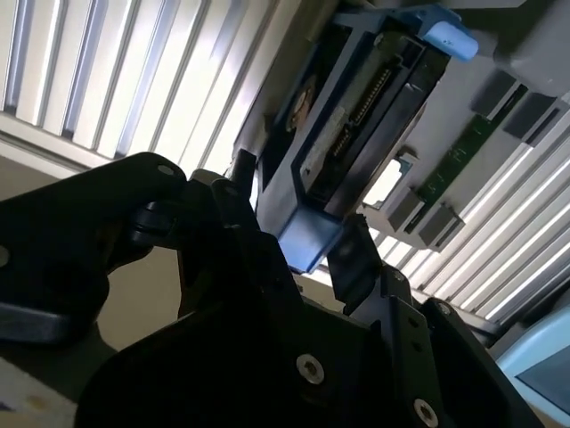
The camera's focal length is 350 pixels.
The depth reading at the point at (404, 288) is 11.2 cm.
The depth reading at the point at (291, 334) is 6.7 cm.
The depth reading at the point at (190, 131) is 27.4 cm.
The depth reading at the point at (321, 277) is 34.9 cm.
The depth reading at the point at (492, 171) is 29.9 cm.
